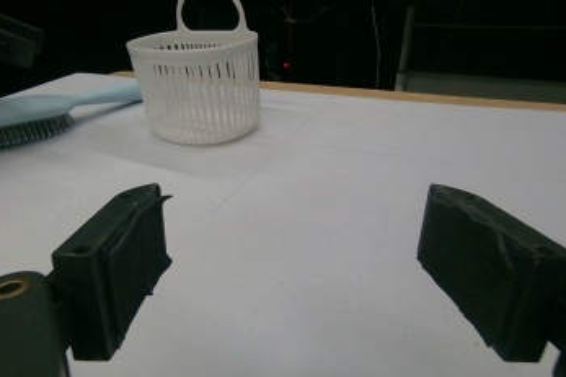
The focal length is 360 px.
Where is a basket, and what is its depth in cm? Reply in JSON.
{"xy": [196, 67], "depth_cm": 30.8}
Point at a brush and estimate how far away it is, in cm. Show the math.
Pixel: (18, 119)
Edge pixels: (44, 96), (51, 136)
Apparent span = √((51 - 44)² + (136 - 96)²) = 41 px
True span ≈ 4.6 cm
Distance = focal length × true span / apparent span = 360 × 4.6 / 41 = 40.4 cm
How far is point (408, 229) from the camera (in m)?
0.23
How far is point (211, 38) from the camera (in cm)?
38.4
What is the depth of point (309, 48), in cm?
181.6
